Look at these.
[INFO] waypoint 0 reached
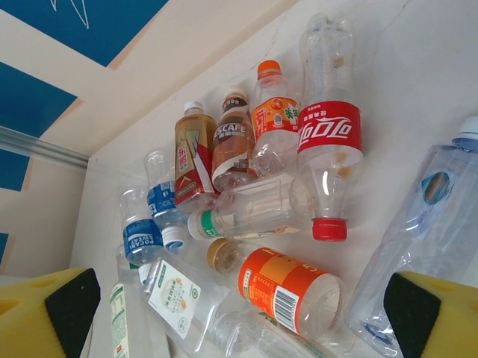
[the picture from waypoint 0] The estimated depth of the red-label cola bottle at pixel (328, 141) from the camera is 0.264 m.
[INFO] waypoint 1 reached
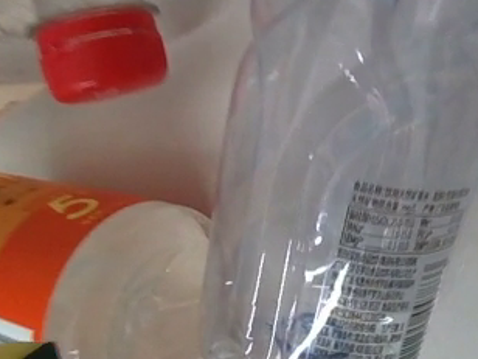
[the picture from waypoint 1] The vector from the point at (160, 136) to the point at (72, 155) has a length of 0.039 m.
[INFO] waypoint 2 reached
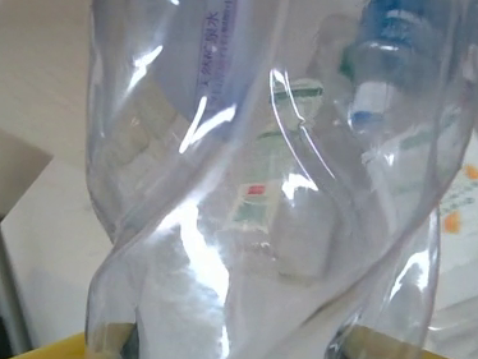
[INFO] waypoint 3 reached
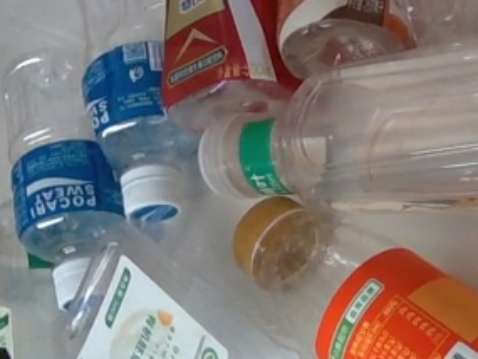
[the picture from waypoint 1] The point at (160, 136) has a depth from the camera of 0.195 m.
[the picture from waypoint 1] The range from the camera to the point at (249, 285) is 0.129 m.
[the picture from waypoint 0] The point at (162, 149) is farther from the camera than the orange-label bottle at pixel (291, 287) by 0.221 m.
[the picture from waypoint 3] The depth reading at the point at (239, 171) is 0.299 m.
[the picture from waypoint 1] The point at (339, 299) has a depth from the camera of 0.116 m.
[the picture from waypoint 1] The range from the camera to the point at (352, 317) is 0.117 m.
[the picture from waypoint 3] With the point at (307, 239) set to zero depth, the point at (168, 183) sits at 0.055 m.
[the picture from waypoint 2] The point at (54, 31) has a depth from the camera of 0.399 m.
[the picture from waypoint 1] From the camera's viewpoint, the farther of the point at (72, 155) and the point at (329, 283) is the point at (72, 155).
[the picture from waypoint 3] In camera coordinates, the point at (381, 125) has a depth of 0.235 m.
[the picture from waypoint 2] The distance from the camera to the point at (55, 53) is 0.413 m.
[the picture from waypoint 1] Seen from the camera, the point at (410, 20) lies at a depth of 0.133 m.
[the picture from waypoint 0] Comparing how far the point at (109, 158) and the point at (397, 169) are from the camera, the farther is the point at (109, 158).
